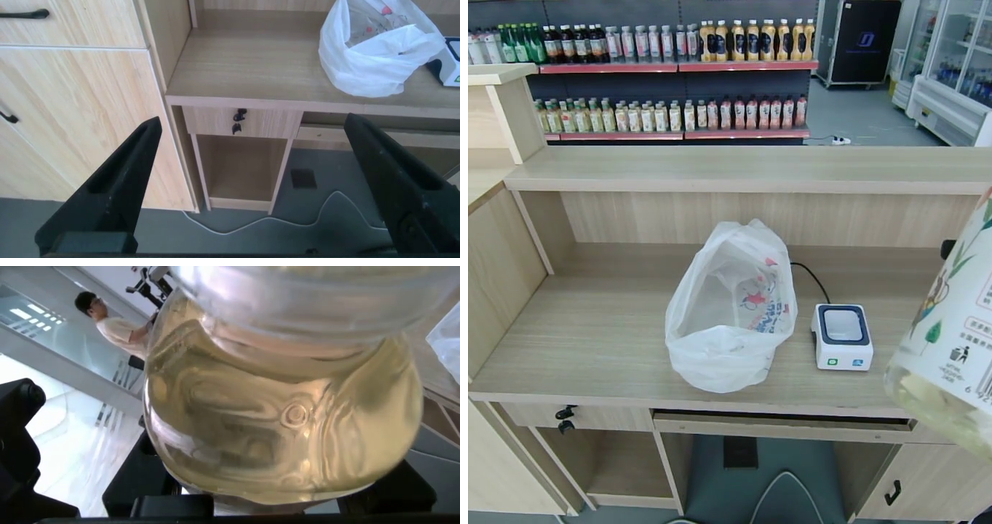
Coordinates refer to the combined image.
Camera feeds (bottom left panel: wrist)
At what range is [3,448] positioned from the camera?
0.545 feet

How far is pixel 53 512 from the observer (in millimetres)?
212

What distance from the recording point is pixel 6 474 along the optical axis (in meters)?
0.169

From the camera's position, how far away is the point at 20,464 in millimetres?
180

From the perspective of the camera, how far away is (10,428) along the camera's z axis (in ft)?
0.565

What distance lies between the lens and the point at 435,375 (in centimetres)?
44.2

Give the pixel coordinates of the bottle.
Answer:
(288, 402)

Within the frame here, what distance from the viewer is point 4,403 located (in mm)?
169
